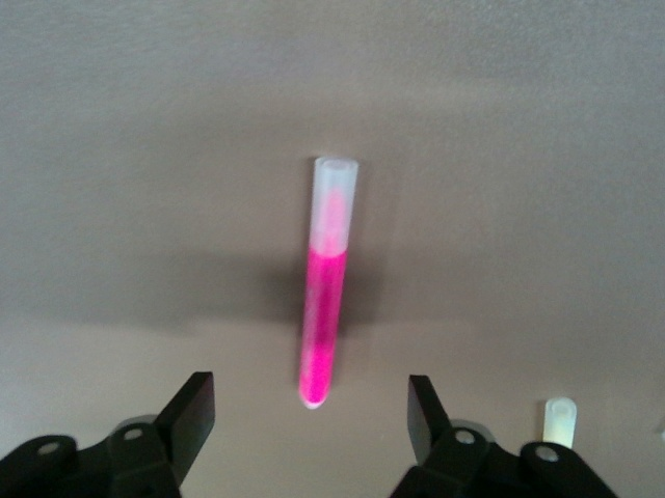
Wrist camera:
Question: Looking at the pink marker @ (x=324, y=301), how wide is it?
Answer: 1.7 cm

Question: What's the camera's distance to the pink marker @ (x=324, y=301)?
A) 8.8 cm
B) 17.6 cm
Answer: B

